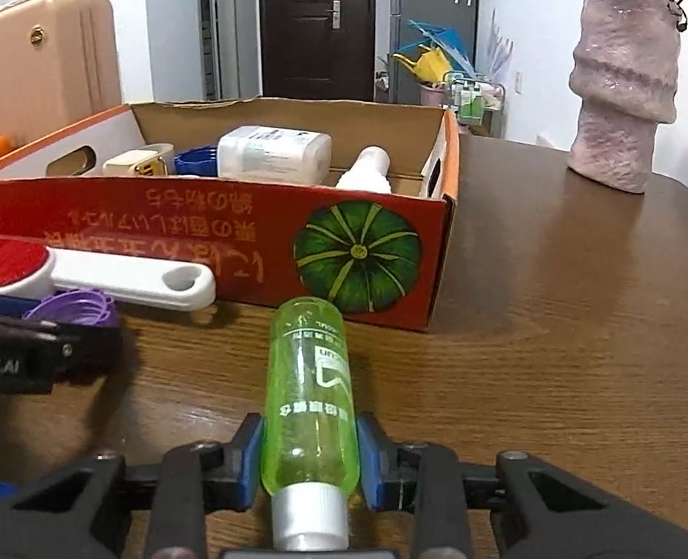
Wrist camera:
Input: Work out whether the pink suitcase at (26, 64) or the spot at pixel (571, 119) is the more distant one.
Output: the spot at pixel (571, 119)
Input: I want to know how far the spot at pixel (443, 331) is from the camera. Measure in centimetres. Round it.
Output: 23 cm
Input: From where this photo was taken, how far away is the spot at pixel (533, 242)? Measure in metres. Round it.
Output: 0.32 m
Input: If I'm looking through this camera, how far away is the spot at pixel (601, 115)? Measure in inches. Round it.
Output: 17 in
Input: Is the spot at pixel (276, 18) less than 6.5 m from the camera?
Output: yes
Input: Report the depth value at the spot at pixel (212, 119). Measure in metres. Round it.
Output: 0.42 m
